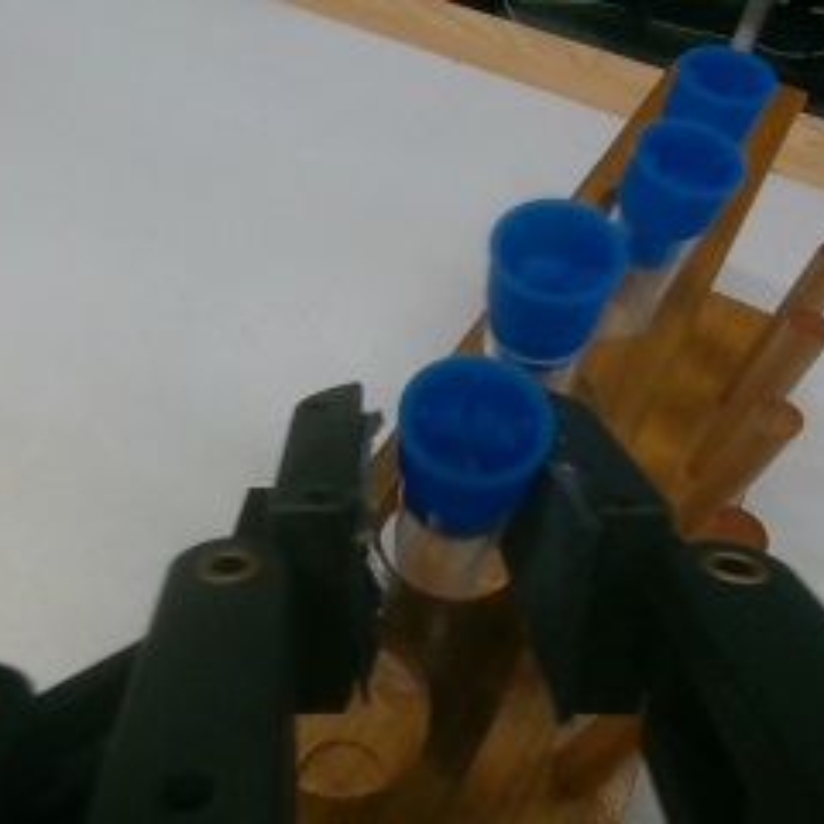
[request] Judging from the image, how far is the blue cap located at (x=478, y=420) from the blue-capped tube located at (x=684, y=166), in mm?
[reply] 61 millimeters
